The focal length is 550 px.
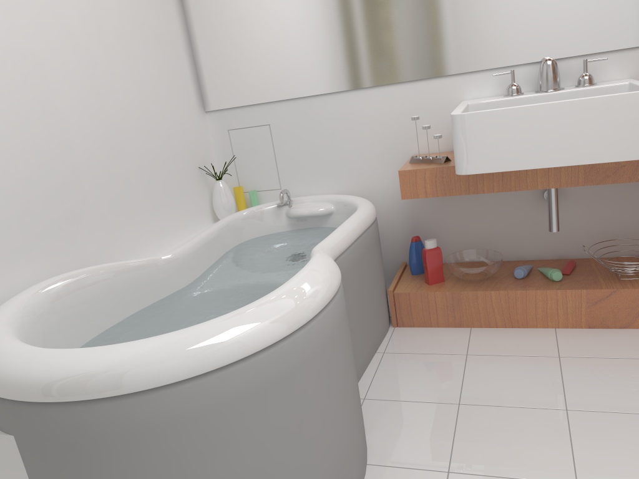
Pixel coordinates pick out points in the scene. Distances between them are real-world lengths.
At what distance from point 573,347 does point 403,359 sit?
0.64m

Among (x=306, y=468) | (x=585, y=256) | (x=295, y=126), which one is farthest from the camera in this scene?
(x=295, y=126)

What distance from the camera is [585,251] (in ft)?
7.32

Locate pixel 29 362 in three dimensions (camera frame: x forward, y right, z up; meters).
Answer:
(1.16, -0.61, -0.26)

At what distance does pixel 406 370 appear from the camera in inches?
83.6

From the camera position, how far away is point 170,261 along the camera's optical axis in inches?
82.0

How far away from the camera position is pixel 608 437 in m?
1.61

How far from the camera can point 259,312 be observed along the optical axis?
123cm

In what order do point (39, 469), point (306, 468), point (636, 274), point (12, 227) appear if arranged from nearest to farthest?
point (39, 469), point (306, 468), point (12, 227), point (636, 274)

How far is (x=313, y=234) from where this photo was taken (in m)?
2.58

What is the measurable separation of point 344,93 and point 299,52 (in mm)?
287

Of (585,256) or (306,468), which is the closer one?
(306,468)

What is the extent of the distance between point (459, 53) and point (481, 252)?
2.91 ft

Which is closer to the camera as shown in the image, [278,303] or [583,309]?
[278,303]

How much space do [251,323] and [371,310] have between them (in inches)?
44.0

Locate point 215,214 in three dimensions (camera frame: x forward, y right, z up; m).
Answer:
(2.89, -0.54, 0.13)

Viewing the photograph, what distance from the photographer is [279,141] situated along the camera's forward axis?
2.77 m

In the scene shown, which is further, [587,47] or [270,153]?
[270,153]

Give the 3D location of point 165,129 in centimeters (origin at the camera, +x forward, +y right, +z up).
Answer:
(252, -70, 50)

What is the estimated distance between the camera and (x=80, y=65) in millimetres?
2042

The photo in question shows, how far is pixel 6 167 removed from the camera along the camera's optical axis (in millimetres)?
1730

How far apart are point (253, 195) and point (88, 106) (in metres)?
0.99

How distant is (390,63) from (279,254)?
0.99 metres
